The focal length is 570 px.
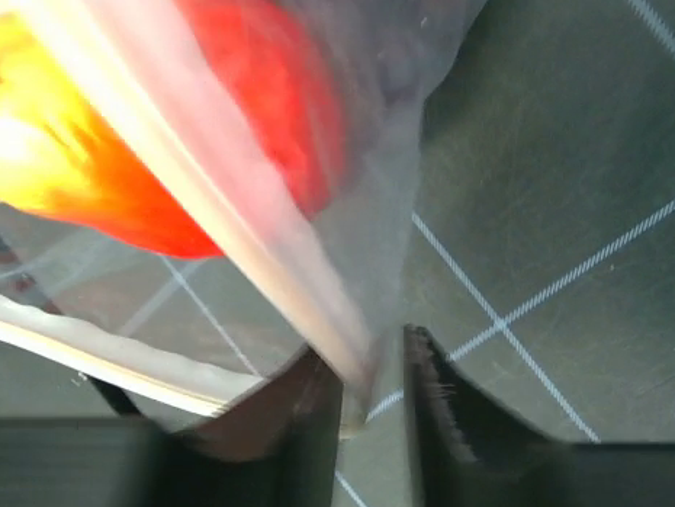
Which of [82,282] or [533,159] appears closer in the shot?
[533,159]

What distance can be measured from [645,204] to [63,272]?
0.892ft

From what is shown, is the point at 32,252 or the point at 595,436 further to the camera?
the point at 32,252

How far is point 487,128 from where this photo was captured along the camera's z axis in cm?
21.1

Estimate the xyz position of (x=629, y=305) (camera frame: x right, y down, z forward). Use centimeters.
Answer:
(11.0, 2.0, 20.5)

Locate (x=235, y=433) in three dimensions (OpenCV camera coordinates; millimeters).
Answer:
(-13, 24, 75)

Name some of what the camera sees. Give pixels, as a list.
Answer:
- zipper strip (264,238)
- tomato (272,93)

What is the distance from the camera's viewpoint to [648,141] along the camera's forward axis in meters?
0.192

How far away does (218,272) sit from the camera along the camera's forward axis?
0.877 ft

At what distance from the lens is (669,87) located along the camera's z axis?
18.6 cm

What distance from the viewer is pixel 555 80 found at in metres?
0.199

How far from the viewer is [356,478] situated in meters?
0.264

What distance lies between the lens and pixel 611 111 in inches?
7.65

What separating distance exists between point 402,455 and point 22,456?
23.7 centimetres

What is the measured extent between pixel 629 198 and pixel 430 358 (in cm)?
13.1

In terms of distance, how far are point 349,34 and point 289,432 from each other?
170mm

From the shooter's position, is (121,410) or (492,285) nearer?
(492,285)

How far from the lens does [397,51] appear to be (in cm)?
21.0
